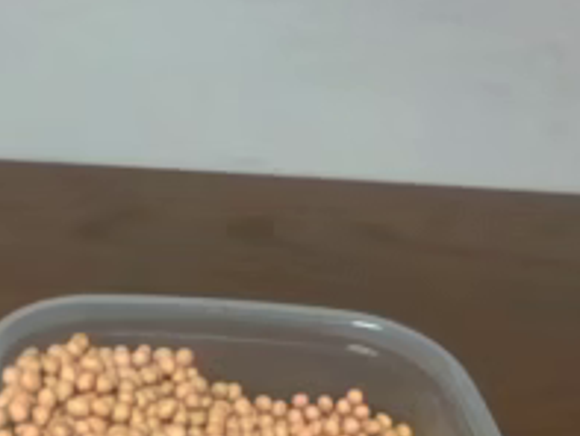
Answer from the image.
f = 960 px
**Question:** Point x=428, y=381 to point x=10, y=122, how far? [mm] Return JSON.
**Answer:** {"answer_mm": 367}

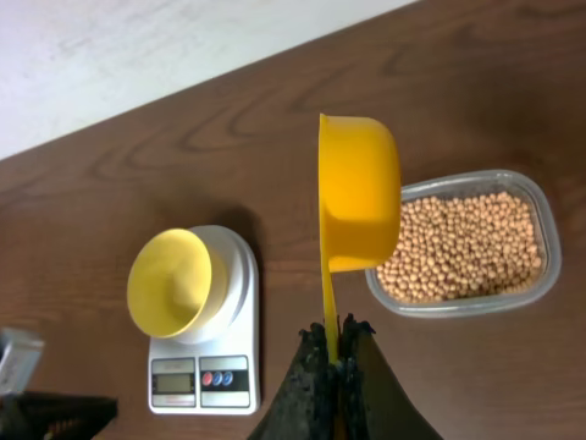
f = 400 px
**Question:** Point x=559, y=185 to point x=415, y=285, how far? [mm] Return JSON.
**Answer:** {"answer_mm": 181}

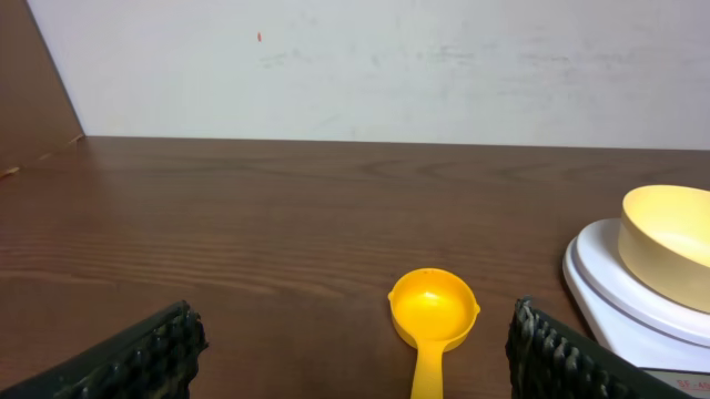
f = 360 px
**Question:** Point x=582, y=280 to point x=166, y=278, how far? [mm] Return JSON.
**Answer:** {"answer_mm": 373}

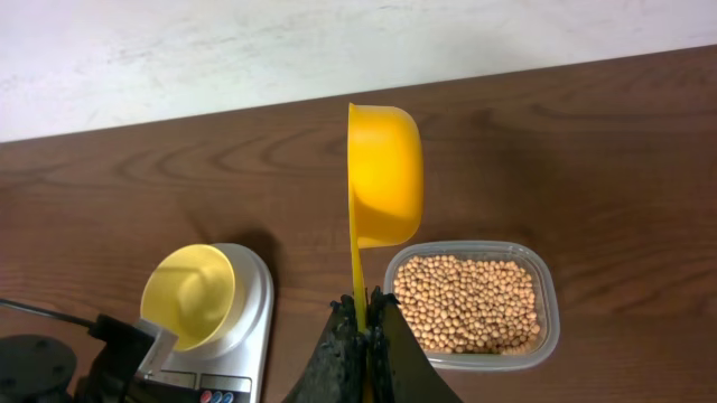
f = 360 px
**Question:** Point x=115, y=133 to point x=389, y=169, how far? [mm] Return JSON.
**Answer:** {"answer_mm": 760}

